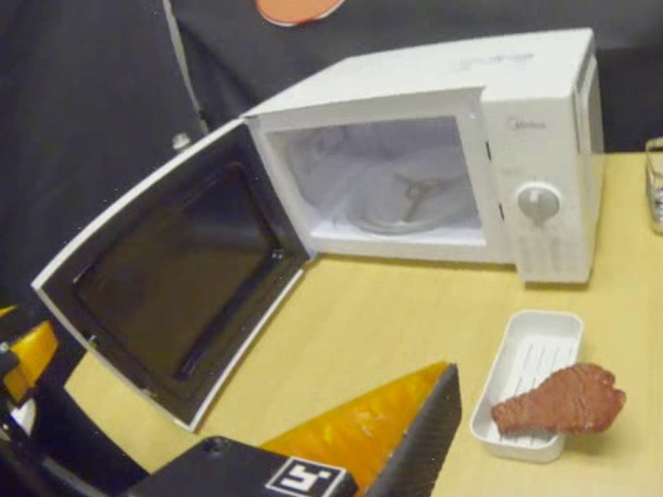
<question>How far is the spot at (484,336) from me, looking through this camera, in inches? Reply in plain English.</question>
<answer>The camera sees the spot at (484,336) at a depth of 17.4 in.</answer>
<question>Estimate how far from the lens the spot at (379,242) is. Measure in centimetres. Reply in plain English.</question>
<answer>The depth of the spot at (379,242) is 60.5 cm.</answer>
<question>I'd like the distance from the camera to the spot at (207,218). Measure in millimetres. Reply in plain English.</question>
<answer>The spot at (207,218) is at a depth of 552 mm.</answer>
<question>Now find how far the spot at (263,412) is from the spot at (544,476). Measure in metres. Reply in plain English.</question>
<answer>Between the spot at (544,476) and the spot at (263,412), the distance is 0.306 m.</answer>
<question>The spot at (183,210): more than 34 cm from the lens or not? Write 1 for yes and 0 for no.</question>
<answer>1</answer>
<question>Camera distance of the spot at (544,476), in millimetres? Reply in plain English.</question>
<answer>From the viewpoint of this photo, the spot at (544,476) is 286 mm away.</answer>
